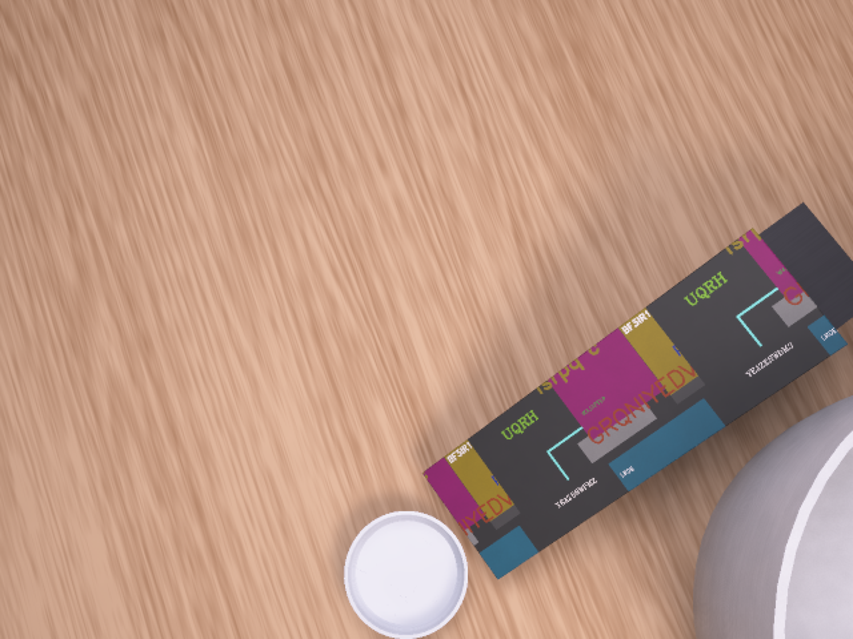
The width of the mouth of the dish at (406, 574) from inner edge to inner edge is 7 cm.
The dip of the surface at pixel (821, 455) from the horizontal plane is 90 degrees.
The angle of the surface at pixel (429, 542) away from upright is 90 degrees.
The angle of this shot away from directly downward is 11 degrees.
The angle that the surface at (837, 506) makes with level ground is 0 degrees.
